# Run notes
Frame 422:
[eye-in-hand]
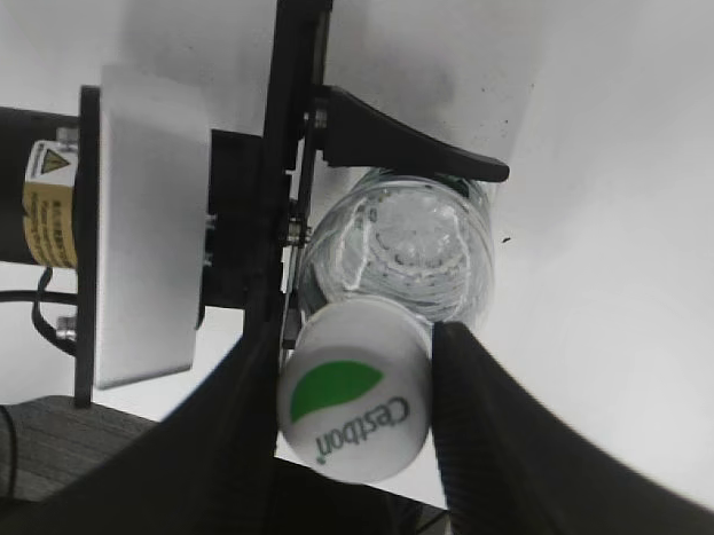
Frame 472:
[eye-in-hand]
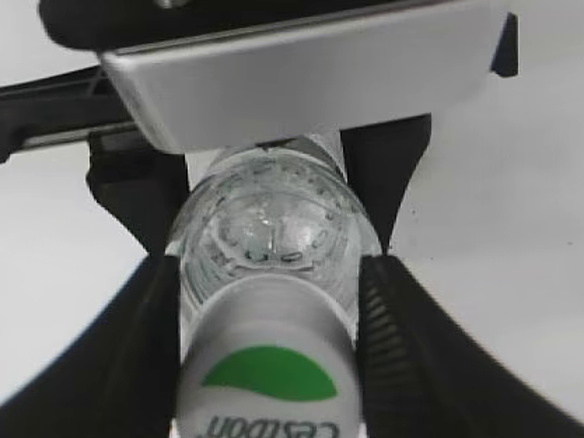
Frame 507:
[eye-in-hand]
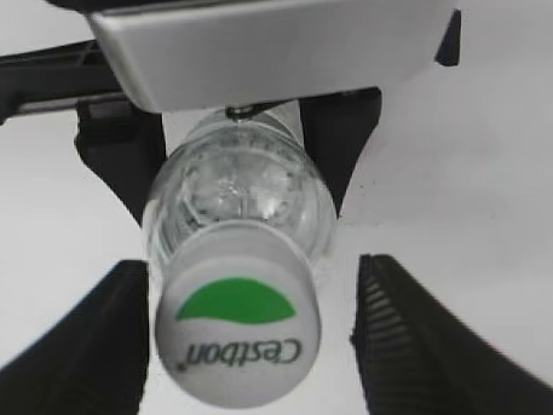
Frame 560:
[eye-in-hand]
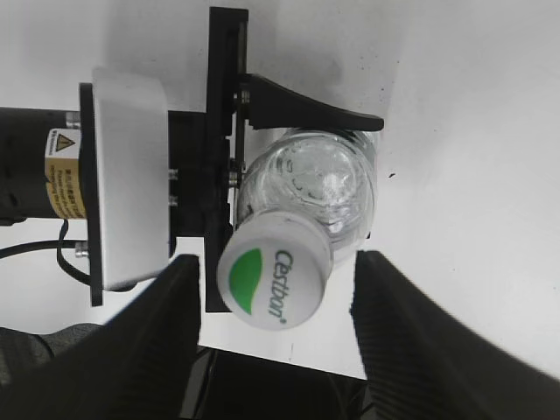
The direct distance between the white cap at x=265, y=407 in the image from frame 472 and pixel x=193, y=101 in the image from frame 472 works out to 5 cm.
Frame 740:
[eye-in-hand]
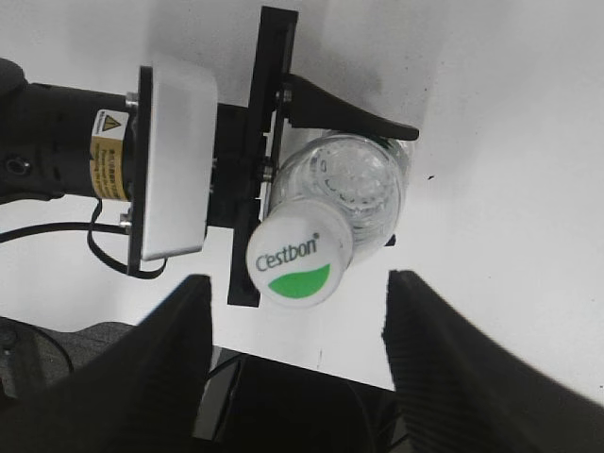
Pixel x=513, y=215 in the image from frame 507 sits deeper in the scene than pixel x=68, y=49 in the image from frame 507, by 9 cm.
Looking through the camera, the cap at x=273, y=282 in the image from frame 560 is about 12 cm away.
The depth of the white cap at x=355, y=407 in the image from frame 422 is 11 cm.
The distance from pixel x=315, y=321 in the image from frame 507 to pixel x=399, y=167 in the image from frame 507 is 18 cm.
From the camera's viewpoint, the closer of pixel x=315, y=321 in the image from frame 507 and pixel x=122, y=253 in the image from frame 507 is pixel x=315, y=321 in the image from frame 507.
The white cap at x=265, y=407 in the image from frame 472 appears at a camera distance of 11 cm.
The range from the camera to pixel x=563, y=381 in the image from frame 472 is 30 cm.
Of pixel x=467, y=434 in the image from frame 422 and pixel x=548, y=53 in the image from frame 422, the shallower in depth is pixel x=467, y=434 in the image from frame 422.
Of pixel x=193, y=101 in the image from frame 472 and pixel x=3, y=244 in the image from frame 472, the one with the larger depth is pixel x=3, y=244 in the image from frame 472.
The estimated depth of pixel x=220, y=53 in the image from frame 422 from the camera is 26 cm.
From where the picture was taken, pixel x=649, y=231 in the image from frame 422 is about 25 cm away.
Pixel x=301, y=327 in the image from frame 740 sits 35 cm from the camera.
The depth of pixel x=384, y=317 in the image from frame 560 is 9 cm.
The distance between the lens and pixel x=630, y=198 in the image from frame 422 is 25 cm.
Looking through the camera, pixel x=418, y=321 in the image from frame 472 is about 10 cm away.
